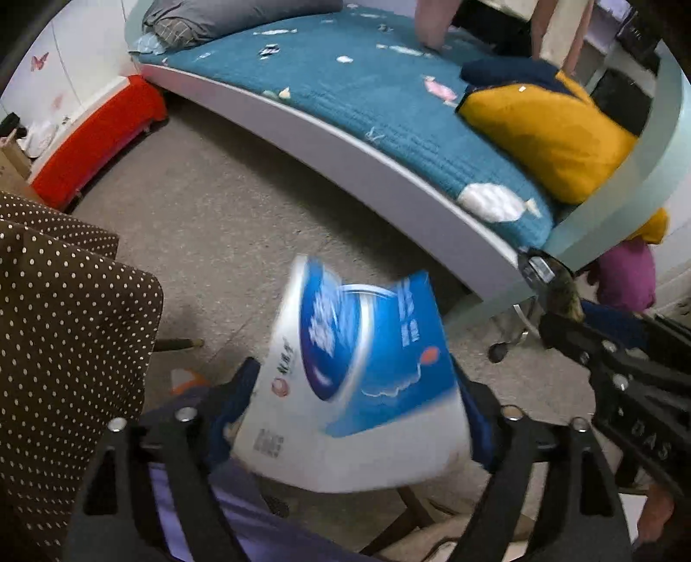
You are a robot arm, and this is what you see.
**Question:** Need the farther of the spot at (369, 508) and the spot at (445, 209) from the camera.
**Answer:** the spot at (369, 508)

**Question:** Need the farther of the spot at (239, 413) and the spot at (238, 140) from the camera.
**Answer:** the spot at (238, 140)

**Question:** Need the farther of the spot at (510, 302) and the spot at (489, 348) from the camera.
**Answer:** the spot at (489, 348)

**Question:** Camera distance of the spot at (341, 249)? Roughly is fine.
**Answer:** about 775 millimeters

